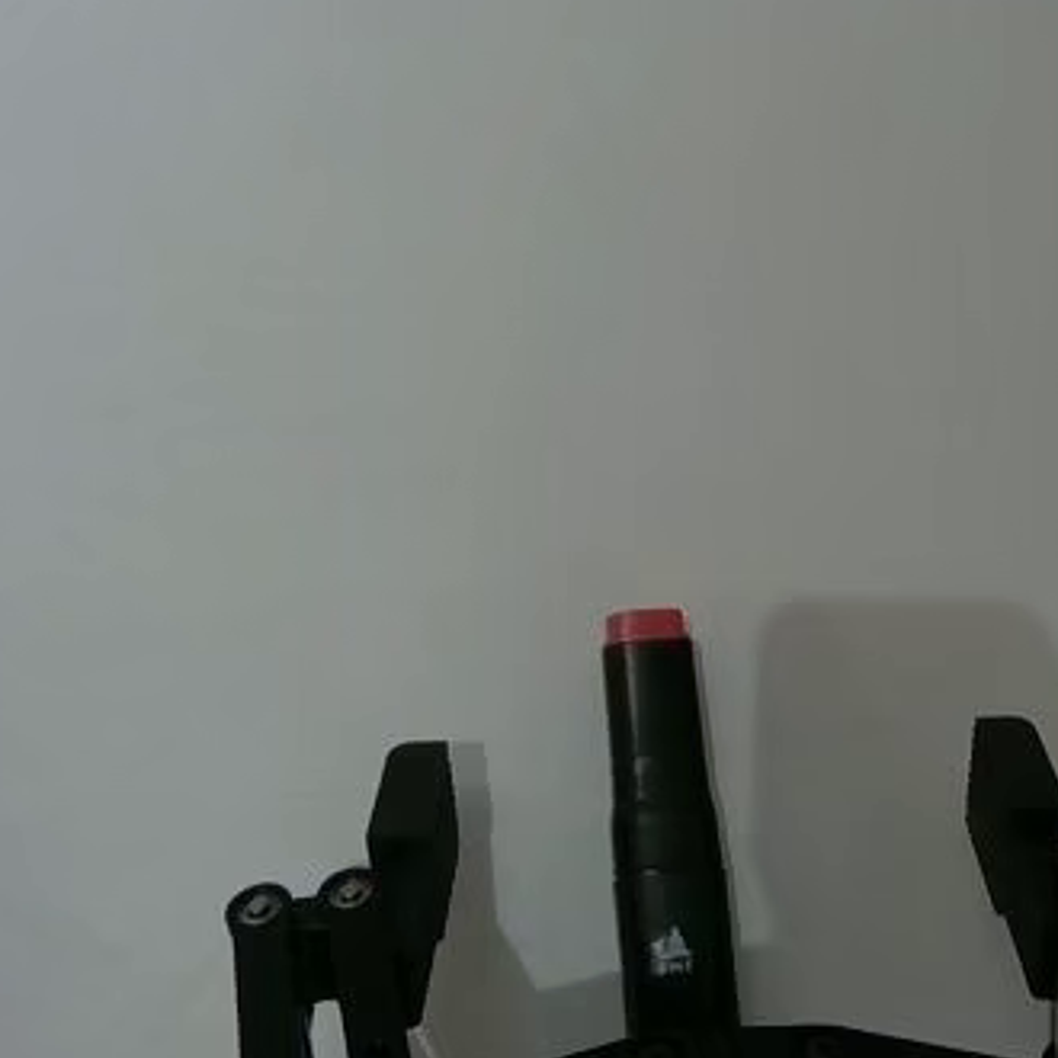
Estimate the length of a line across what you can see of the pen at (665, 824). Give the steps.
Real size ≈ 1.5 cm
Opposite edges: (614, 829), (716, 820)
Apparent size = √((716 - 614)² + (829 - 820)²) = 102 px
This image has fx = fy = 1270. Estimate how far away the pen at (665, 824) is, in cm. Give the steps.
Depth = focal length × real size / apparent size = 1270 × 1.5 / 102 = 18.7 cm
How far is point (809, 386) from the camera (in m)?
0.230
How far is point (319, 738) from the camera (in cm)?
19.9
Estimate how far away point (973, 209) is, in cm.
24.7
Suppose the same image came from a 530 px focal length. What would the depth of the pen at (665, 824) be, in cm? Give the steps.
Depth = focal length × real size / apparent size = 530 × 1.5 / 102 = 7.8 cm
